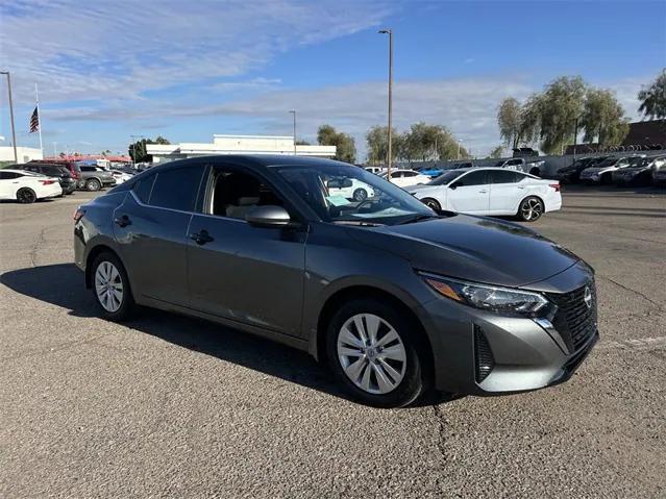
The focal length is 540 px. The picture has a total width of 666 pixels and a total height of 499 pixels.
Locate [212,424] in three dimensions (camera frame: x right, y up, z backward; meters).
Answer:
(-0.75, -1.08, -3.34)

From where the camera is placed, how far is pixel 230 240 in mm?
4157

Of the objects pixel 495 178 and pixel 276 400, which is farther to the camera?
pixel 495 178

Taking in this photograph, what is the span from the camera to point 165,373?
4.12 m

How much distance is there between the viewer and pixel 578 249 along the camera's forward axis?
9551mm

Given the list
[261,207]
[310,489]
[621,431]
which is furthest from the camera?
[261,207]

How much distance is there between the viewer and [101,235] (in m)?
5.33

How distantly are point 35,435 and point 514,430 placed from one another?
113 inches

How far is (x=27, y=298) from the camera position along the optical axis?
6.35 m

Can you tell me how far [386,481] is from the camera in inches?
109

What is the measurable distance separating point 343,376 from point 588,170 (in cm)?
3589

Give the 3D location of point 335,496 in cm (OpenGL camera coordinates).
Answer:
(1, -121, -265)

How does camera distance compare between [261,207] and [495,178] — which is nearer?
[261,207]

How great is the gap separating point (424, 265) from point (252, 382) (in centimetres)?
159

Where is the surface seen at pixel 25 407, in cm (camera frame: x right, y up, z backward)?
(-204, -105, -359)

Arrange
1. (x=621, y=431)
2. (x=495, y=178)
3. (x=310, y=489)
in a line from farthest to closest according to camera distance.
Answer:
(x=495, y=178) → (x=621, y=431) → (x=310, y=489)

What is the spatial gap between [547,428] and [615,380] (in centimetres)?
99

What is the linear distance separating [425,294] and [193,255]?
212 centimetres

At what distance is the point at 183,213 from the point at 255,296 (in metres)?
1.19

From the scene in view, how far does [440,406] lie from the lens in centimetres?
353

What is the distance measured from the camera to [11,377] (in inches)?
161

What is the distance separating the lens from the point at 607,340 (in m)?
4.75

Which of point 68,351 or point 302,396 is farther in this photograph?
point 68,351
